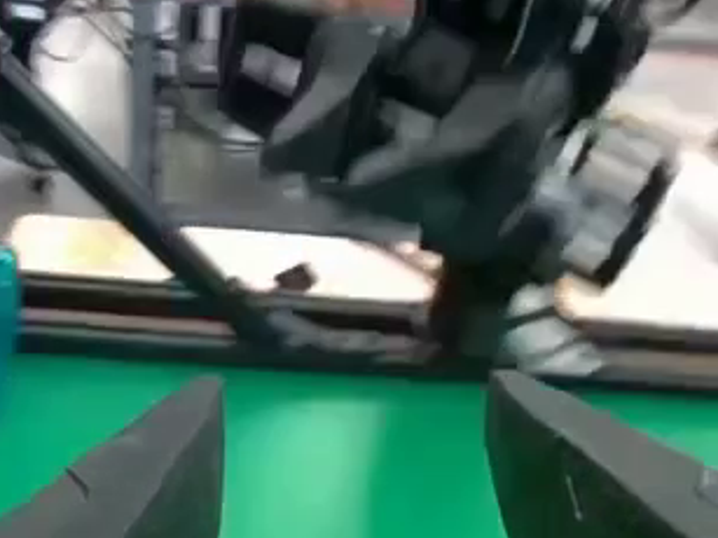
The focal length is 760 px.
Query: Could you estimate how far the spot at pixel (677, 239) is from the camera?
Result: About 2864 millimeters.
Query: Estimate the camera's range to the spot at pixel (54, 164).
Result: About 423 millimeters.
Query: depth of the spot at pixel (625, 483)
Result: About 76 millimeters.
